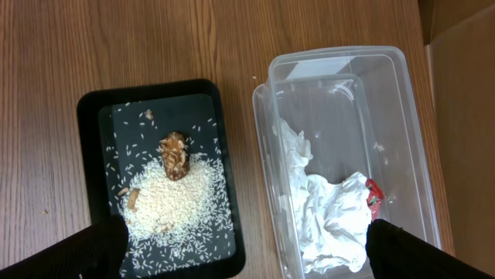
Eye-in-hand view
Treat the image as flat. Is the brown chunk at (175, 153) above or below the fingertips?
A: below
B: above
B
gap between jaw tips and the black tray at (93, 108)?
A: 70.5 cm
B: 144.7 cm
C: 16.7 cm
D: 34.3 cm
D
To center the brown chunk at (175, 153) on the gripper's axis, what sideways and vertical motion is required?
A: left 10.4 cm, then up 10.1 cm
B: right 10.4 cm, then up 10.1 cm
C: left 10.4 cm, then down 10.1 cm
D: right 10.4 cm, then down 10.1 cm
C
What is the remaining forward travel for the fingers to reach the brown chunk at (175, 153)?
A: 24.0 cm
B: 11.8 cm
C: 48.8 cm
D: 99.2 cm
A
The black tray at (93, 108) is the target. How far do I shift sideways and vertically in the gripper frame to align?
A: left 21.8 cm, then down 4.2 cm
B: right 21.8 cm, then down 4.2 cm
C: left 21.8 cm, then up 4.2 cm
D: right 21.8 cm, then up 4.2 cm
A
